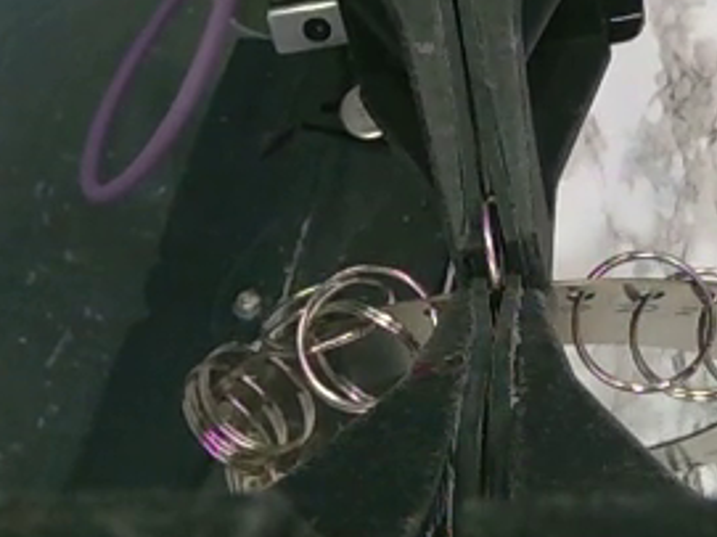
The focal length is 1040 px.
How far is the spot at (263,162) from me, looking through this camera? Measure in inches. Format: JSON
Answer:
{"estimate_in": 18.6}
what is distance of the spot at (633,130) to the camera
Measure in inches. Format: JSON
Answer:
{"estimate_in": 17.2}
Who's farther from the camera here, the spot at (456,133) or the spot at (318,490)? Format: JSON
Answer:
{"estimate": "spot at (456,133)"}
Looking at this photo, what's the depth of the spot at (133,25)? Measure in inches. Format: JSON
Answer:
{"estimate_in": 20.8}
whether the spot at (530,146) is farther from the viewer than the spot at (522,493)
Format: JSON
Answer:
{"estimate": true}
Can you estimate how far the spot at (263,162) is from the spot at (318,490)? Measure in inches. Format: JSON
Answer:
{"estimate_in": 15.6}
